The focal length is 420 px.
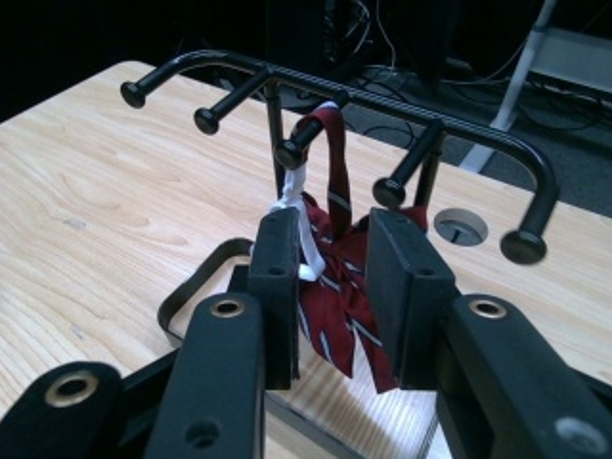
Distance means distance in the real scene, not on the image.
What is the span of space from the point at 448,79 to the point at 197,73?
1.078 m

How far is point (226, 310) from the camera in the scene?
7.3 centimetres

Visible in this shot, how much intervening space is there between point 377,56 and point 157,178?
1631mm

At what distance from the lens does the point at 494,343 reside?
0.063m

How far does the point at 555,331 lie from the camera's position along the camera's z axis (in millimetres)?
317

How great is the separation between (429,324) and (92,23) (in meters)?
1.338

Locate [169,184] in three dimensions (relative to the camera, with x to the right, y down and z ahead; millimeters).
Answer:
(-144, -47, 435)

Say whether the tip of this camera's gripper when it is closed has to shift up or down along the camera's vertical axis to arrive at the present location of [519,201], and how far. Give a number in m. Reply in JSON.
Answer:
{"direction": "up", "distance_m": 0.036}

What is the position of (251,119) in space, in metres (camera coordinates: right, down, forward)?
(-0.069, -0.138, 0.519)

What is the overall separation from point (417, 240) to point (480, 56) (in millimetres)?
1950

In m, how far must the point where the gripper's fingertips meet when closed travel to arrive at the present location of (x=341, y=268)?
0.120

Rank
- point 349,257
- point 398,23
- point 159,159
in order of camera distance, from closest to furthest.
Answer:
1. point 349,257
2. point 159,159
3. point 398,23

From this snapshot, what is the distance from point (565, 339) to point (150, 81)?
13.03 inches

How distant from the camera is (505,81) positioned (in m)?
1.728

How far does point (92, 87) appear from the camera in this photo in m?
0.580

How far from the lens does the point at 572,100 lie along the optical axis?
68.10 inches

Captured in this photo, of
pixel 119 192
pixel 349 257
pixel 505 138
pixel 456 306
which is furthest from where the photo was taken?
pixel 119 192

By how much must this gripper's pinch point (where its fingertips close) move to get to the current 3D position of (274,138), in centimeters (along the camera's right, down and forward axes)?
(-2.5, -6.1, 12.5)

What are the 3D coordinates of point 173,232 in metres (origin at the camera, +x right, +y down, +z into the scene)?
(-0.125, 0.003, 0.388)

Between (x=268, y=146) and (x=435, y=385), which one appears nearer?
(x=435, y=385)

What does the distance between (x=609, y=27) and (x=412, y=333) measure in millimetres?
1773

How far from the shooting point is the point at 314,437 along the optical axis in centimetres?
25.3

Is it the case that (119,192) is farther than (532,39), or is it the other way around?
(532,39)

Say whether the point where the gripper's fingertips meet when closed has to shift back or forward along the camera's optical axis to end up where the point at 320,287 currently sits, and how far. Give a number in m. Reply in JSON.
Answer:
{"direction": "forward", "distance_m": 0.157}

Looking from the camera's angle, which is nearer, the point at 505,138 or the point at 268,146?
the point at 505,138

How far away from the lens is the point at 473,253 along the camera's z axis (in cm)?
36.9

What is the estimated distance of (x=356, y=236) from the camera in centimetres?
21.7
